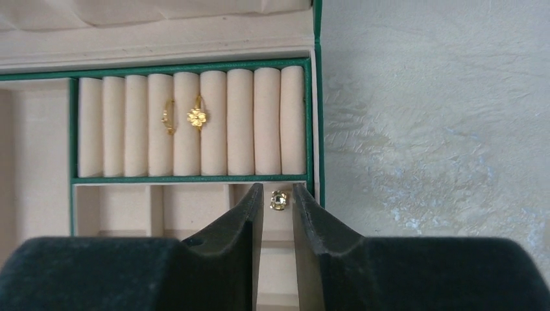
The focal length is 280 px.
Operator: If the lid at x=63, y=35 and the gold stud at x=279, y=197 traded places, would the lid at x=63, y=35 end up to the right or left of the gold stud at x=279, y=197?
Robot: right
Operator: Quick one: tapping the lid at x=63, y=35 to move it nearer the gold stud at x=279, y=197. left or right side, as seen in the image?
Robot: left
